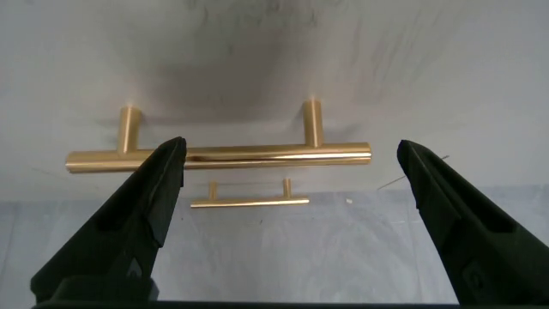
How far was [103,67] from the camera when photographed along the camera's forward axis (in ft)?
0.49

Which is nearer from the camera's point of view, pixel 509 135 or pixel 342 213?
pixel 509 135

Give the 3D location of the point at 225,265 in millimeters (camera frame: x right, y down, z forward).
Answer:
(-93, 213, 533)

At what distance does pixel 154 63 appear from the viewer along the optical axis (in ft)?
0.48

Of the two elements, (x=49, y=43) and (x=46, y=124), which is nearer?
(x=49, y=43)

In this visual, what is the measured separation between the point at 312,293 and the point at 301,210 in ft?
0.50

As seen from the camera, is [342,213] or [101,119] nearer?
[101,119]

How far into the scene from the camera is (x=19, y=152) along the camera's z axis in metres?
0.26

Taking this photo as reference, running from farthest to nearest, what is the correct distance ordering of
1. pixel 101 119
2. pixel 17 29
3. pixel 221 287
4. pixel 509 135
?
pixel 221 287, pixel 509 135, pixel 101 119, pixel 17 29

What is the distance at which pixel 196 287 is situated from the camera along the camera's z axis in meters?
0.52

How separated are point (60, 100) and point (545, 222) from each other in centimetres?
84.7

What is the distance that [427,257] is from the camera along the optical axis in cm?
55.3

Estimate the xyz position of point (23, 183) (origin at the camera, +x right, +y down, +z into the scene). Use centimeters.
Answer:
(-32.2, 3.7, 35.5)

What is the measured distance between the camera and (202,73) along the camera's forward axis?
158 mm

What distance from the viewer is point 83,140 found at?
0.769 ft

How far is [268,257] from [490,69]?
0.47m

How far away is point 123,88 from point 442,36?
0.18 meters

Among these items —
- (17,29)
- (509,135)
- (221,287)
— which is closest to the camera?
(17,29)

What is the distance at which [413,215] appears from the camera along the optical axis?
0.58 metres

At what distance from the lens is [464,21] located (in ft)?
0.44

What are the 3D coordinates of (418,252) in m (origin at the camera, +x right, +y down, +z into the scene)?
(0.288, 0.196, 0.555)

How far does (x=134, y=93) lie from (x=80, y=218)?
0.50 meters

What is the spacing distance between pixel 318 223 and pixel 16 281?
58.0 centimetres
